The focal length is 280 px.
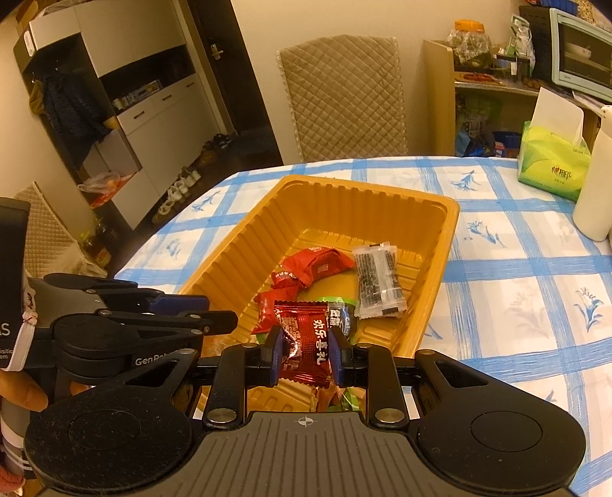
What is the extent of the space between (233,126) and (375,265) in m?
3.186

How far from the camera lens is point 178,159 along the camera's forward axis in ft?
7.430

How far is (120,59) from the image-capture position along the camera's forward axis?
4.665 ft

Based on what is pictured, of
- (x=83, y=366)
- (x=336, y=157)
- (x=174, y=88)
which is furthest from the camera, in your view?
(x=174, y=88)

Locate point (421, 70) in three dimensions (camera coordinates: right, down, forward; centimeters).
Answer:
(47.0, -78.5, 89.5)

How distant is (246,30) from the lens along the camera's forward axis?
0.906 meters

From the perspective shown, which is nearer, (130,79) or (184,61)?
(130,79)

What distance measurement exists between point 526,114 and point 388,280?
127.3cm

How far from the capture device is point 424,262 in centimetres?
28.1

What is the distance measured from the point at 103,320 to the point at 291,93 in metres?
1.024

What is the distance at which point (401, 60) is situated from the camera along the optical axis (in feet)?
2.910

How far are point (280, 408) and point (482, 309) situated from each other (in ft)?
0.696

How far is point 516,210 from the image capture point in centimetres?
31.2

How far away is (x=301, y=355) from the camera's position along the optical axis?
139 millimetres

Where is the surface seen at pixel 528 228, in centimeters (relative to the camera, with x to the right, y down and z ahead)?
(29.0, -4.7, 28.7)

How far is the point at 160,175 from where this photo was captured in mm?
2092

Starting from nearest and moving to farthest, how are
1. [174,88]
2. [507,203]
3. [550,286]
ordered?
[550,286]
[507,203]
[174,88]

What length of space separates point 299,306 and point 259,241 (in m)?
0.182

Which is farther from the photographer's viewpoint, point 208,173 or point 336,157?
point 208,173

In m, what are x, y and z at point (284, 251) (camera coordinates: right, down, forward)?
(-0.026, -0.016, 0.350)

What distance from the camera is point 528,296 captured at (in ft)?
0.757

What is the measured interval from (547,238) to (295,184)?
338mm

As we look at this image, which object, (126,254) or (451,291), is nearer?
(451,291)
